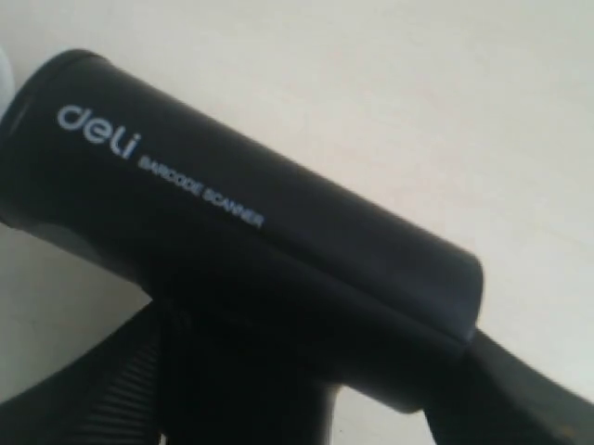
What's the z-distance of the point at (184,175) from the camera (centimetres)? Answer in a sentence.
The range from the camera to the point at (184,175) is 8.8 centimetres.
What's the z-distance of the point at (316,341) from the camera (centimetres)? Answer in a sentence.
Relative to the camera, the point at (316,341) sits at a depth of 9.1 centimetres.
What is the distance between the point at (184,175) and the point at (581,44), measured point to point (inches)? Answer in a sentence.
The point at (581,44) lies at a distance from the point at (184,175) of about 7.5 inches.
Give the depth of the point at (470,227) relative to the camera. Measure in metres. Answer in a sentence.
The estimated depth of the point at (470,227) from the camera is 0.177 metres.
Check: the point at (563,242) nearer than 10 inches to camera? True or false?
true
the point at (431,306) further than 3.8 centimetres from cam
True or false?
true
